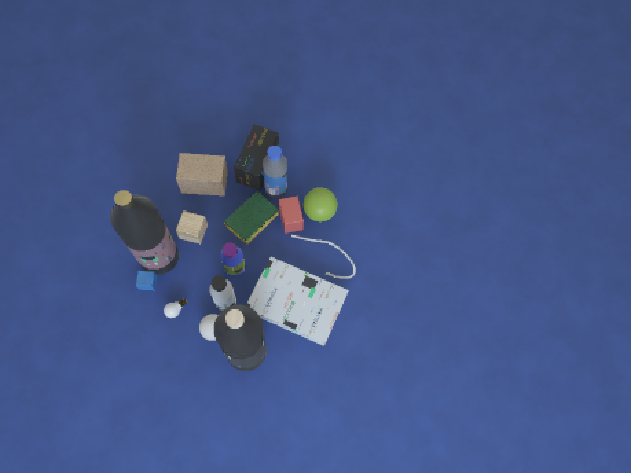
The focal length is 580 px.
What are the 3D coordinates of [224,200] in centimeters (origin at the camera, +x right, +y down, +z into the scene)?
(-21.7, -8.7, 139.6)

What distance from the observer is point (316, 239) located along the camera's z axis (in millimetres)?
1364

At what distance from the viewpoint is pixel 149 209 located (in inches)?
43.44

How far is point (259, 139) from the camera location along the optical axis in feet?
4.506

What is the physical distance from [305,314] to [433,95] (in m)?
0.698

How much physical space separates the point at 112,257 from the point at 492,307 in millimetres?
885

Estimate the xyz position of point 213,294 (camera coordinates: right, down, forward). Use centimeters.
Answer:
(-20.9, 12.1, 119.5)

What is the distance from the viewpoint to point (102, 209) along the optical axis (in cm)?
137.2

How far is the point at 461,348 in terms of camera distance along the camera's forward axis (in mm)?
1288

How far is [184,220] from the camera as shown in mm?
1317

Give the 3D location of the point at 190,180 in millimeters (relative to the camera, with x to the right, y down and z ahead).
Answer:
(-285, -126, 1333)

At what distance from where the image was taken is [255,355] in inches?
43.99

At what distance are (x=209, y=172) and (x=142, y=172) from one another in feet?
0.621

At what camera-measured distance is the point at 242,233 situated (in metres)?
1.336

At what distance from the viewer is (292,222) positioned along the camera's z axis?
132.3cm

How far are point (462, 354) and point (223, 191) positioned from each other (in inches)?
26.45

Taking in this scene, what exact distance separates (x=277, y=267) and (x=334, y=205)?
0.645 feet

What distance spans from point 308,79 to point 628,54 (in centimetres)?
92.9
